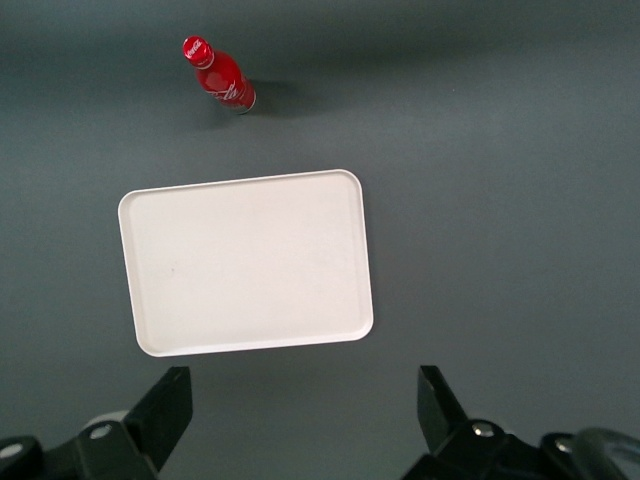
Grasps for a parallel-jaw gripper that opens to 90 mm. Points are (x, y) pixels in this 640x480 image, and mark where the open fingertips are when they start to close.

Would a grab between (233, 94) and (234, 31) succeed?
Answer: No

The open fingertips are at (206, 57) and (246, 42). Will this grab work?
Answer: No

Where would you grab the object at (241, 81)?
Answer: [[191, 81], [226, 50]]

